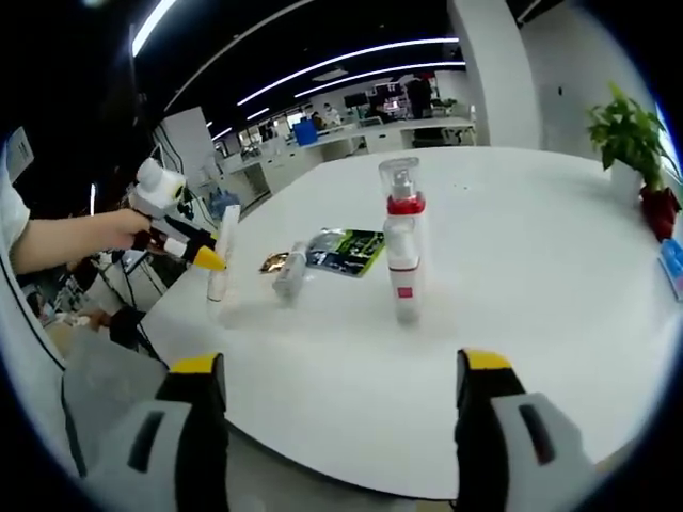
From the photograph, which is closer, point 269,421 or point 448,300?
point 269,421

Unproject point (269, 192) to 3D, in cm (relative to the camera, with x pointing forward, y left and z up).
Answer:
(387.0, 128.4, 115.0)

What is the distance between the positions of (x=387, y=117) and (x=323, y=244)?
11.101 ft

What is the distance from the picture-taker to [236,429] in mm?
170

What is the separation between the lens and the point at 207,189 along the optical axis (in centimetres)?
358.6

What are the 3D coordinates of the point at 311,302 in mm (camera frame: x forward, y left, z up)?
(317, 41, -68)

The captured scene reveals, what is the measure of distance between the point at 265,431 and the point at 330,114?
18.366ft

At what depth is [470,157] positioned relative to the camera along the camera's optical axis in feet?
2.292

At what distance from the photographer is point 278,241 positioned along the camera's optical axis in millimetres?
512

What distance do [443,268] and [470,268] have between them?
0.040m

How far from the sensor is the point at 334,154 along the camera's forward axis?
3287 millimetres

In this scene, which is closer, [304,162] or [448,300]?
[448,300]

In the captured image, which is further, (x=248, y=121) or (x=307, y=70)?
(x=248, y=121)

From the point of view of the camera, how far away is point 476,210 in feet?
1.278

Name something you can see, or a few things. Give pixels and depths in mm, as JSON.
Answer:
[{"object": "red collar", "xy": [406, 204], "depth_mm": 203}, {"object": "green-black sachet", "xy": [348, 251], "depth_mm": 393}, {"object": "smaller white bottle", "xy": [406, 296], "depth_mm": 217}]

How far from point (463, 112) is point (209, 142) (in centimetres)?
504.4

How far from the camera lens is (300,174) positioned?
277.2 centimetres

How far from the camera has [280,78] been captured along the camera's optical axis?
372.3 centimetres
